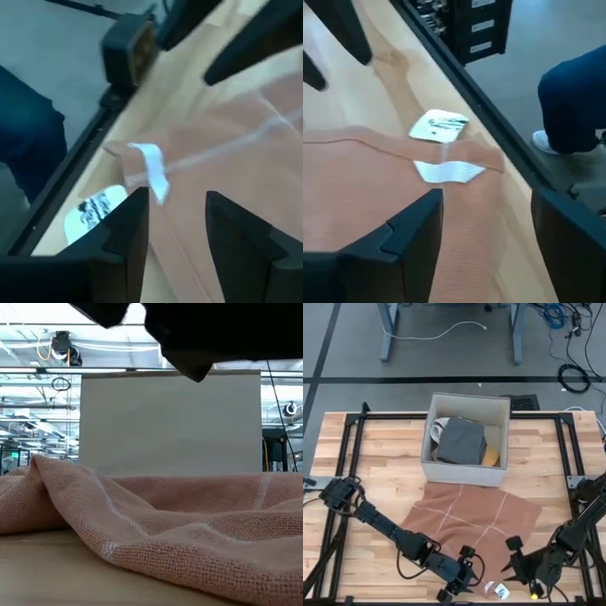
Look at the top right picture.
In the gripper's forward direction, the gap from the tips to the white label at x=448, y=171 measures 84 mm.
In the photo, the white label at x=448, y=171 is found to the left of the gripper.
